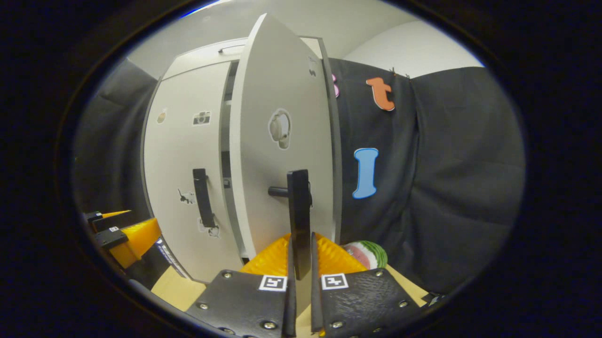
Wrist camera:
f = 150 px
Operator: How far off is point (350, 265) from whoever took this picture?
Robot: 0.081 meters
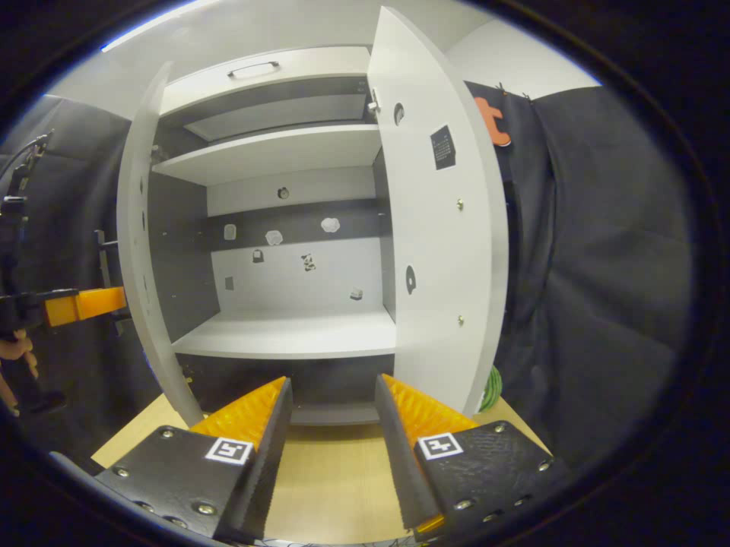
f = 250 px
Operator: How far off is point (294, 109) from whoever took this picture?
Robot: 0.464 meters
